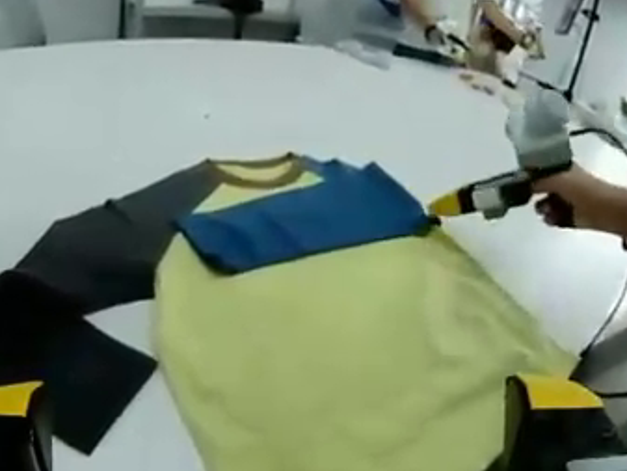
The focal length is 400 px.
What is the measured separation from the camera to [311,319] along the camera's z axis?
32.3cm

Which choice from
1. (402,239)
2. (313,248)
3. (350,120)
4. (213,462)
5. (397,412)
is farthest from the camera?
(350,120)

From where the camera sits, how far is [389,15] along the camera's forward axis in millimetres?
3325

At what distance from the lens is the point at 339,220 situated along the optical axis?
44.0 cm

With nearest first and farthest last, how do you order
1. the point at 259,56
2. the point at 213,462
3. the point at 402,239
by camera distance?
the point at 213,462 < the point at 402,239 < the point at 259,56

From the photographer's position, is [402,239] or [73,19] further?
[73,19]

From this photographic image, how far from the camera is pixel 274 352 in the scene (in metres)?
0.289

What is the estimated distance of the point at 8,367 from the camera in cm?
20.3

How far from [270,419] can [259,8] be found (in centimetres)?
239.1

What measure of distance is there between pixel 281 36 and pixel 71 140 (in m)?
2.199

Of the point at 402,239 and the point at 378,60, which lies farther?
the point at 378,60

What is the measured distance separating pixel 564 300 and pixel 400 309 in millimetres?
251

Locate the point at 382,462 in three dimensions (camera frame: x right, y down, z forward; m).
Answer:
(0.049, 0.155, 0.235)

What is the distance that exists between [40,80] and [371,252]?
695mm

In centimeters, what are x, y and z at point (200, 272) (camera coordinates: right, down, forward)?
(-9.8, 3.3, 33.2)

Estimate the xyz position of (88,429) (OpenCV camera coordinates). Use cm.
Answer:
(-13.9, 12.7, 19.9)

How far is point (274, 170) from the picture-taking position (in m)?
0.499

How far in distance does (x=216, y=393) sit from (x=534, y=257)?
1.479ft

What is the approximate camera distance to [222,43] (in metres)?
1.047

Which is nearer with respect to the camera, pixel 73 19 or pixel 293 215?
pixel 293 215

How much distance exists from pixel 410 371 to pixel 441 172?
1.378 ft

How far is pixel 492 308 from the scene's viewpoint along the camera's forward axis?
0.387 meters

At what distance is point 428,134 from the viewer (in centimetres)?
77.0
